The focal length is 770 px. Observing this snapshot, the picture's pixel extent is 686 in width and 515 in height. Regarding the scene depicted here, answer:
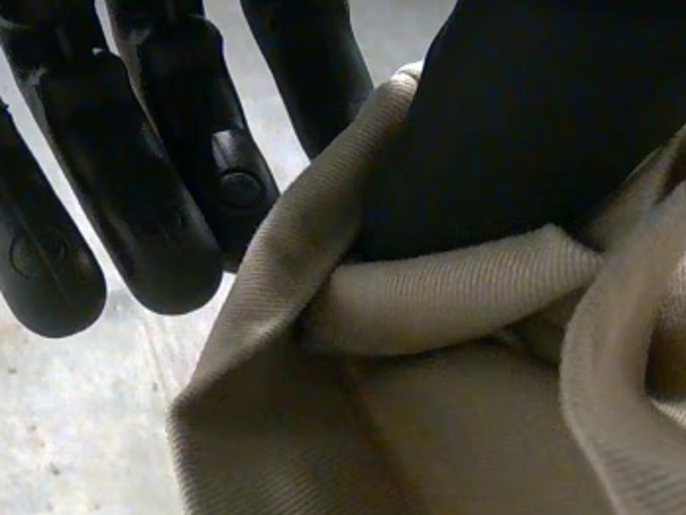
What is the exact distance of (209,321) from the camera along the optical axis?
928 mm

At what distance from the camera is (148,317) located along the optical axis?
91.1 centimetres

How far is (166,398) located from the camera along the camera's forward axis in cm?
85.0

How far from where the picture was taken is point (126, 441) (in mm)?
803

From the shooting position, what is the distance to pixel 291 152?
3.787ft

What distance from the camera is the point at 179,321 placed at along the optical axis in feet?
3.012
